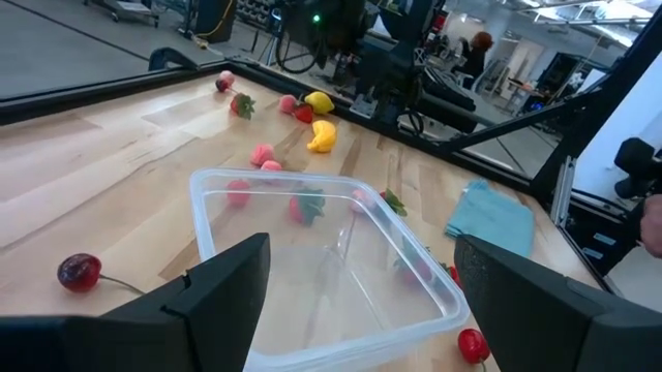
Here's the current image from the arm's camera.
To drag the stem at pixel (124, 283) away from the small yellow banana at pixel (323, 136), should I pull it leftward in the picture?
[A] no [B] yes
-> [B] yes
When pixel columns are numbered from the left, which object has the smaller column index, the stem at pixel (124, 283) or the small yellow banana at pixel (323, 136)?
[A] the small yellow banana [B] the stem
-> [B] the stem
